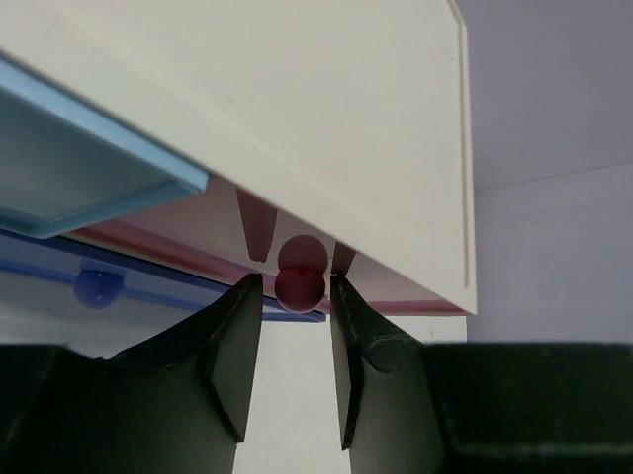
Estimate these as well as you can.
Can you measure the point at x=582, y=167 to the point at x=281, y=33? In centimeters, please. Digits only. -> 77.4
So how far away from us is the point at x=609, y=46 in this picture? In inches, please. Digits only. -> 18.0
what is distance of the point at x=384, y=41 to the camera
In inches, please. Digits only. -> 5.3
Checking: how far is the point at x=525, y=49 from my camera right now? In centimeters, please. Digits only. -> 47.1
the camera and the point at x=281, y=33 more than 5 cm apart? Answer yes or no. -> yes
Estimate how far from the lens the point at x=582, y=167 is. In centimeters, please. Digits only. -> 68.2
